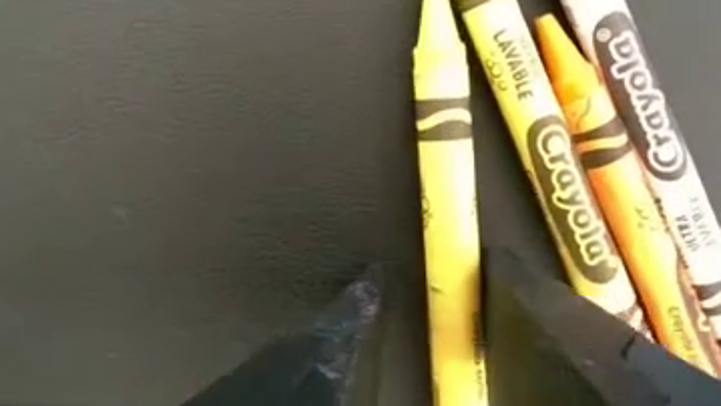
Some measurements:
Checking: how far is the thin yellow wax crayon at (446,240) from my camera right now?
102 millimeters.
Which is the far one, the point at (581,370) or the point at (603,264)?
The point at (603,264).
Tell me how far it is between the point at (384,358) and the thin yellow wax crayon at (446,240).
25 millimeters.
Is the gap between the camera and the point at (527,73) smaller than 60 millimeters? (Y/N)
N.
